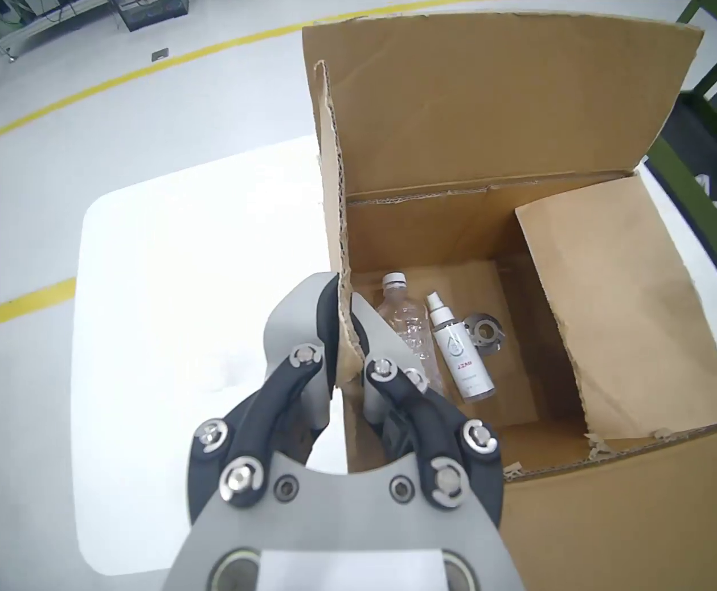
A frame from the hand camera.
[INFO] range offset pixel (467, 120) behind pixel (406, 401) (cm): 13
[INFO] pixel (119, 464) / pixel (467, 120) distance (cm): 54
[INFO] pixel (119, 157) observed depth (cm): 131
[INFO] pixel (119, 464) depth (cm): 32
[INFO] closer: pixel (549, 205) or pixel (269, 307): pixel (549, 205)
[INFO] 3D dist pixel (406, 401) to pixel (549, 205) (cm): 30
